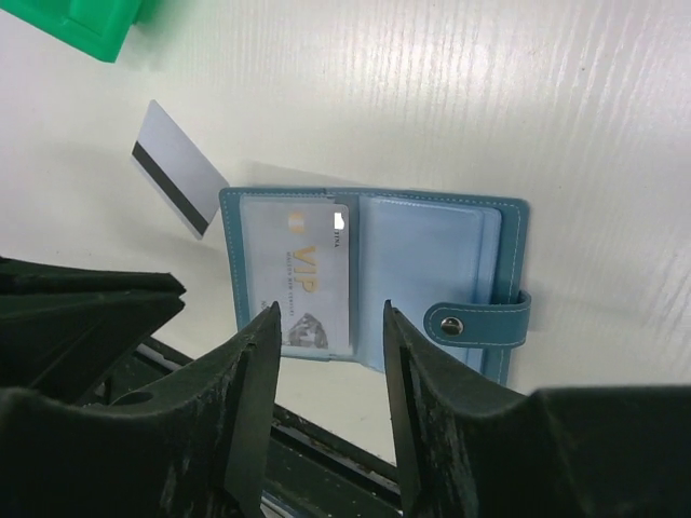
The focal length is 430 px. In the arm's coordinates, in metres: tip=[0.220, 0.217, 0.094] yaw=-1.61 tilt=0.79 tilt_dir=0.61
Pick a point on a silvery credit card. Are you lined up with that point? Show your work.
Silvery credit card: pixel (296, 242)
Spot straight below the gripper: (412, 266)
Offset right in the picture ≈ -0.057 m
Offset up in the picture ≈ 0.009 m
Picture right, in the arm's axes = (cos(yaw), sin(yaw)) = (cos(-1.61), sin(-1.61)) = (-0.039, -0.999)
Picture up, in the arm's axes = (-sin(yaw), cos(yaw)) = (0.999, -0.039)
Move = offset right × picture right + offset up × picture up = -0.057 × (-0.039, -0.999) + 0.009 × (0.999, -0.039) = (0.011, 0.057) m
Target = tip + move = (0.220, 0.217) + (0.011, 0.057) = (0.231, 0.274) m
Distance to move = √(0.011² + 0.057²) = 0.058 m
Lined up (within 0.02 m)? 0.058 ≥ 0.02, so no
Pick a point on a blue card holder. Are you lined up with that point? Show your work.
Blue card holder: pixel (439, 254)
Spot straight below the gripper: (412, 266)
Offset right in the picture ≈ 0.014 m
Offset up in the picture ≈ 0.008 m
Picture right, in the arm's axes = (cos(yaw), sin(yaw)) = (cos(-1.61), sin(-1.61)) = (-0.039, -0.999)
Picture up, in the arm's axes = (-sin(yaw), cos(yaw)) = (0.999, -0.039)
Move = offset right × picture right + offset up × picture up = 0.014 × (-0.039, -0.999) + 0.008 × (0.999, -0.039) = (0.007, -0.014) m
Target = tip + move = (0.220, 0.217) + (0.007, -0.014) = (0.227, 0.203) m
Distance to move = √(0.007² + (-0.014)²) = 0.016 m
Lined up (within 0.02 m)? 0.016 < 0.02, so yes
